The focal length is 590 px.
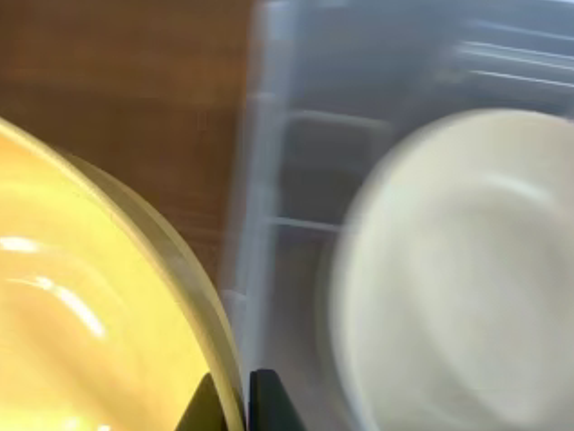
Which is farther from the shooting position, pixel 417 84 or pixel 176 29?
pixel 176 29

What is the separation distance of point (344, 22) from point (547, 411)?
0.233 metres

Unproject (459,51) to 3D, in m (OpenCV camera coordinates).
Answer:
(0.085, -0.082, 0.297)

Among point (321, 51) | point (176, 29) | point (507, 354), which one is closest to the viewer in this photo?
point (321, 51)

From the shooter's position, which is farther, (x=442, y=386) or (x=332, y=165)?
(x=332, y=165)

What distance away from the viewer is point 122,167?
358 mm

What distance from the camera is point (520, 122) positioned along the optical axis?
0.306 m

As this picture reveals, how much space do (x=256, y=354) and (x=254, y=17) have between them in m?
0.222

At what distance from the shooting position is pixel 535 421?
32.7 cm

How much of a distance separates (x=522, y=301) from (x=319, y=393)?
125 mm

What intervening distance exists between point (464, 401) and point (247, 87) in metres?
0.227

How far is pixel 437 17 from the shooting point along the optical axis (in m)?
0.274

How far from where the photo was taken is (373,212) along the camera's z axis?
29.5 cm

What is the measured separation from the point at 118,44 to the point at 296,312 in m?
0.208

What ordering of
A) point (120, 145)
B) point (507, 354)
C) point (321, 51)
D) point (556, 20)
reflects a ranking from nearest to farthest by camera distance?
1. point (556, 20)
2. point (321, 51)
3. point (507, 354)
4. point (120, 145)

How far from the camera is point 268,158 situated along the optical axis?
23.4 cm

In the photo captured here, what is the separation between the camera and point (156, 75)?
377mm

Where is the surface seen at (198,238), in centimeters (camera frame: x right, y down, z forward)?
(-5.4, 1.3, 35.3)

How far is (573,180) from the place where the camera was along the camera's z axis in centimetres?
31.9

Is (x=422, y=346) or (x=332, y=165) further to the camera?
(x=332, y=165)

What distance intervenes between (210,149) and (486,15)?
177 millimetres

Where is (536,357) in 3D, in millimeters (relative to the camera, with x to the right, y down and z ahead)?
(137, 78, 337)

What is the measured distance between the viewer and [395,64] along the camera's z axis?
31.4 cm
